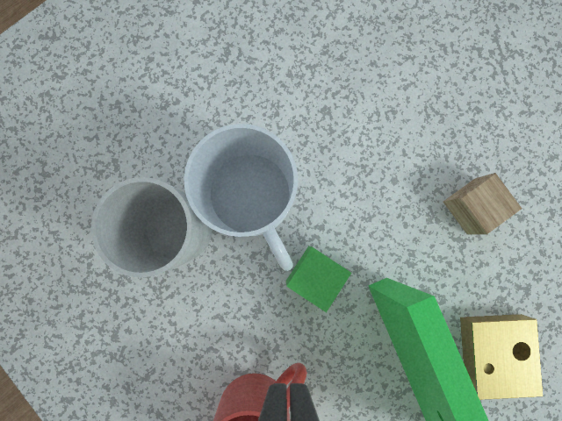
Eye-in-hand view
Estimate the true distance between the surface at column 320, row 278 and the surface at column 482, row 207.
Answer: approximately 16 cm
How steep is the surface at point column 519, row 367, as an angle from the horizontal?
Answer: approximately 0 deg
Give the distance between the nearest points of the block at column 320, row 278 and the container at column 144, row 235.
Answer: approximately 8 cm
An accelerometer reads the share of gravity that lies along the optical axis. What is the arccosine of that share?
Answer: approximately 3 deg
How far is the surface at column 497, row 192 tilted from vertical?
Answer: approximately 90 deg
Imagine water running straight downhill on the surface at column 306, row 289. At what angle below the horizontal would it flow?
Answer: approximately 0 deg
